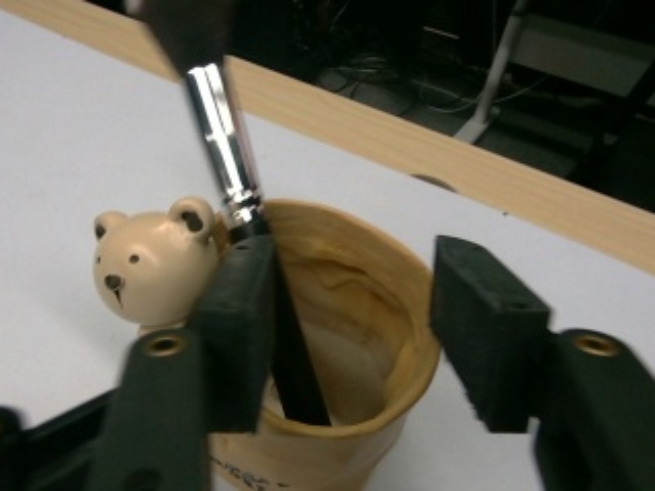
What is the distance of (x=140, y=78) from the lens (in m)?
0.345

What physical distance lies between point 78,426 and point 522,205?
0.303m

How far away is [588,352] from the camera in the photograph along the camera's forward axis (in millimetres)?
63

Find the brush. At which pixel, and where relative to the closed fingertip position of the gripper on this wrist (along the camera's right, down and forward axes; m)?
(226,154), offset (-0.029, -0.027, -0.012)

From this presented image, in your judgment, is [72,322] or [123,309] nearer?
[123,309]

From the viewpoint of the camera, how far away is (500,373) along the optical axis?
0.070 metres

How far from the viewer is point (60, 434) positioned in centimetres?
6.0

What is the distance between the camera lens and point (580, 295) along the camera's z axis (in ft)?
0.733

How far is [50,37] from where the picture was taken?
0.385 meters

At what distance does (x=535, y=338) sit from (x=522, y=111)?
1834 mm

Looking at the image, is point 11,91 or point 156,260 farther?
point 11,91

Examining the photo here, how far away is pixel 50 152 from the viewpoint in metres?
0.271

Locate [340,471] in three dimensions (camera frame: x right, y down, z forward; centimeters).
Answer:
(0.3, 5.5, 10.8)

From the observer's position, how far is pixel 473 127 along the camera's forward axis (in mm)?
1545

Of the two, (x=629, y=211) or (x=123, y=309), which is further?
(x=629, y=211)

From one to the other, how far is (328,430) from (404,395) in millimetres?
17

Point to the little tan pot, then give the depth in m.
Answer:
[365,307], 0.158 m

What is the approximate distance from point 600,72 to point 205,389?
1536 mm

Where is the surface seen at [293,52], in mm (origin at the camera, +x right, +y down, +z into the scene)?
(-115, -654, 1496)
